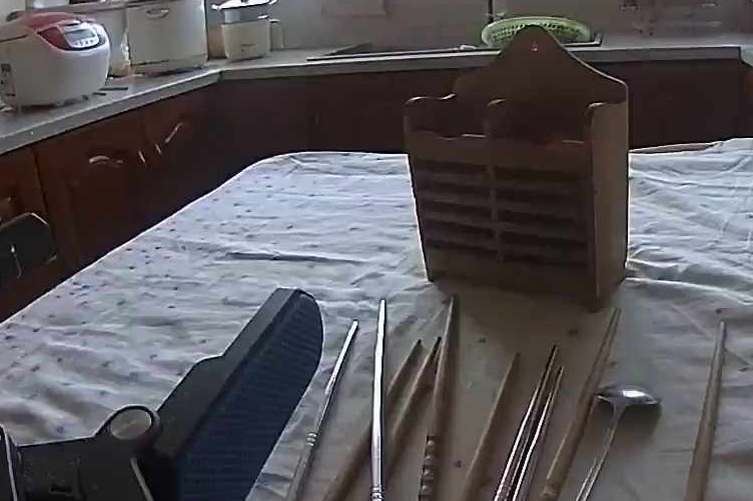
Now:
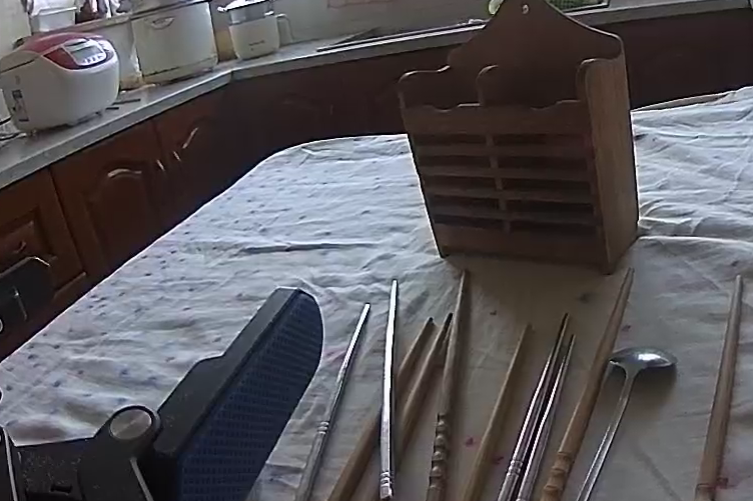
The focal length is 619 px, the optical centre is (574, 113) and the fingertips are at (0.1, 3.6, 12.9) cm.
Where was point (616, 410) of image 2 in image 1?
[603, 442]
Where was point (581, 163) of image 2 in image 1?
[578, 201]
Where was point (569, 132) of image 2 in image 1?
[570, 171]
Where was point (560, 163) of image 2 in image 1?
[557, 200]
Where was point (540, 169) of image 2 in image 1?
[537, 204]
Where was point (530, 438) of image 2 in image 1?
[518, 463]
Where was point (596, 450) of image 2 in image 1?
[583, 478]
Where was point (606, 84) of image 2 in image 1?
[609, 127]
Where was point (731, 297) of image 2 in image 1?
[715, 342]
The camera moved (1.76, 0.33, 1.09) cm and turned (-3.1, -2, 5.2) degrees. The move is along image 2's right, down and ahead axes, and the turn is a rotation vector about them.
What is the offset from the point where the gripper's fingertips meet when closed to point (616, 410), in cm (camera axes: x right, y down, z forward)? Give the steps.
Match in image 1: (603, 442)
Lens distortion: too large to triangulate
Estimated depth: about 26.5 cm
Right of the camera: about 2.0 cm
Down from the camera: about 13.9 cm
Offset = (right, down, depth) - fingertips = (2.0, 13.9, 26.5) - (0.1, 3.6, 12.9) = (1.9, 10.3, 13.6) cm
Between the fingers? no
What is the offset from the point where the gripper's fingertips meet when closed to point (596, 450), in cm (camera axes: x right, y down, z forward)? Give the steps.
Match in image 1: (583, 478)
Lens distortion: too large to triangulate
Estimated depth: about 24.2 cm
Right of the camera: about 1.0 cm
Down from the camera: about 14.8 cm
Offset = (right, down, depth) - fingertips = (1.0, 14.8, 24.2) - (0.1, 3.6, 12.9) = (0.9, 11.2, 11.3) cm
Between the fingers? no
